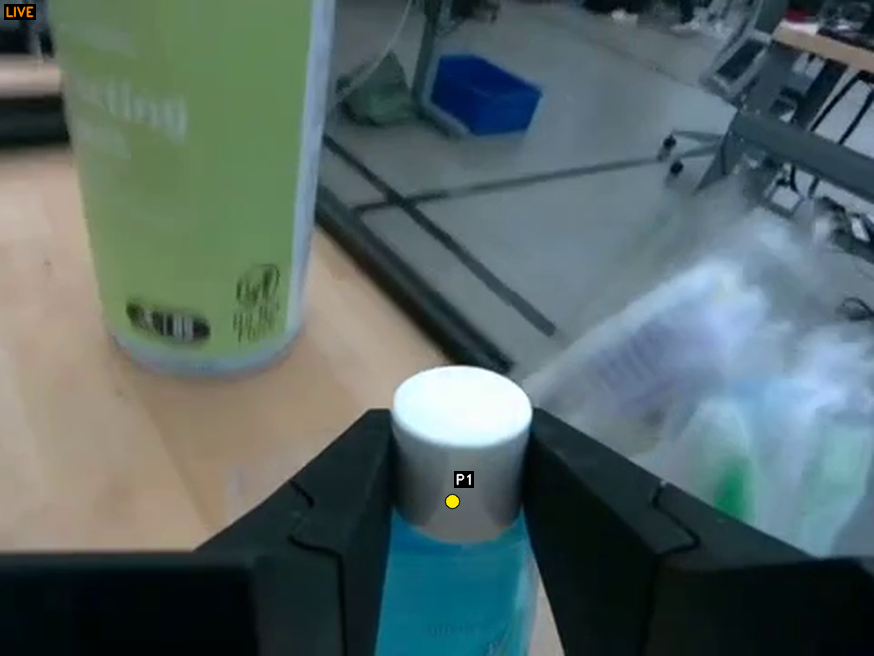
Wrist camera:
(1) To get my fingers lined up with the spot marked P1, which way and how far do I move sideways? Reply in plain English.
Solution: Measured left/right from the fingertips, the spot marked P1 sits 2 mm to the left.
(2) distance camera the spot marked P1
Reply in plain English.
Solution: The camera sees the spot marked P1 at a depth of 91 mm.
